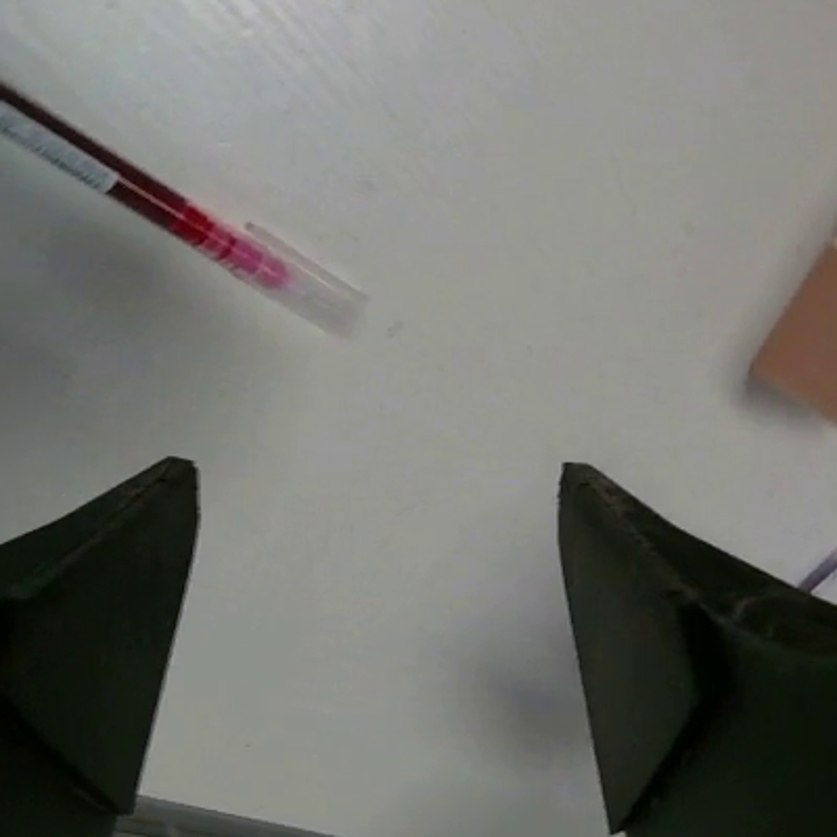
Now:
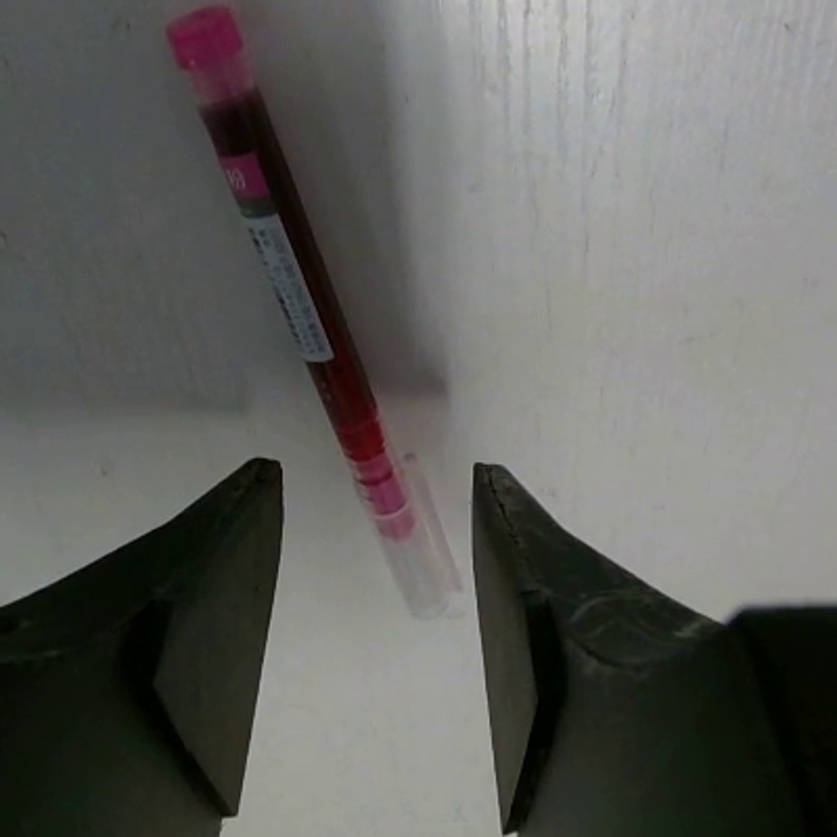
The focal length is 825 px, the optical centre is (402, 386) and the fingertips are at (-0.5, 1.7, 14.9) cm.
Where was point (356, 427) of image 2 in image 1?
[178, 219]
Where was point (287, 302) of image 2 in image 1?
[59, 157]
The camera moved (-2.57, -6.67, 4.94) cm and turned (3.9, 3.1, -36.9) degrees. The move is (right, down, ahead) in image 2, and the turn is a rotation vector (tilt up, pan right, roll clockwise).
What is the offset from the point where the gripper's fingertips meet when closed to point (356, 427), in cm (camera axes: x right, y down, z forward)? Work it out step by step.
In image 1: (178, 219)
Lens distortion: small
Without the rotation = (178, 219) rotated by (-3.9, -3.1, 36.9) degrees = (265, 158)
Parallax in y = 158 - 427 = -269 px
Pixels from centre = 158 - 386 = -228 px
Depth = (focal length · move down - pixels from centre · move ahead) / parallax = (825 · (-6.67) - (-228) · 4.94) / (-269) = (-5502.75 - (-1126.32)) / (-269) = -4376.43 / (-269) = 16.3 cm
Right of the camera = (x - centre x) · depth / focal length = (356 - 402) · 16.3 / 825 = -0.9 cm
Down from the camera = (y - centre y) · depth / focal length = (427 - 386) · 16.3 / 825 = 0.8 cm
From the fingertips = (right, down, depth) - fingertips = (-0.9, 0.8, 16.3) - (-0.5, 1.7, 14.9) = (-0.4, -0.9, 1.4) cm
Would closing now pinch that exact spot? maybe
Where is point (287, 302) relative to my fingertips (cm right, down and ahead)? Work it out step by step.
In image 1: (59, 157)
Lens distortion: small
Without the rotation = (59, 157) rotated by (-3.9, -3.1, 36.9) degrees = (207, 38)
Parallax in y = 38 - 302 = -264 px
Pixels from centre = 38 - 386 = -348 px
Depth = (focal length · move down - pixels from centre · move ahead) / parallax = (825 · (-6.67) - (-348) · 4.94) / (-264) = (-5502.75 - (-1719.12)) / (-264) = -3783.63 / (-264) = 14.3 cm
Right of the camera = (x - centre x) · depth / focal length = (287 - 402) · 14.3 / 825 = -2.0 cm
Down from the camera = (y - centre y) · depth / focal length = (302 - 386) · 14.3 / 825 = -1.5 cm
From the fingertips = (right, down, depth) - fingertips = (-2.0, -1.5, 14.3) - (-0.5, 1.7, 14.9) = (-1.5, -3.2, -0.6) cm
Would closing now pinch that exact spot? no
